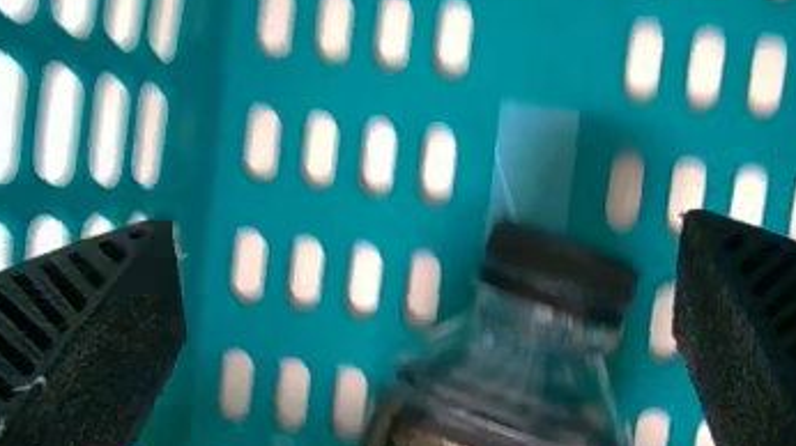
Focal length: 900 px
1. How wide does the black ribbed cap @ 534,263 measure?
1.7 cm
2. What is the maximum extent of the black ribbed cap @ 534,263?
3.8 cm
3. How far does the camera sit from the black ribbed cap @ 534,263?
22.0 cm
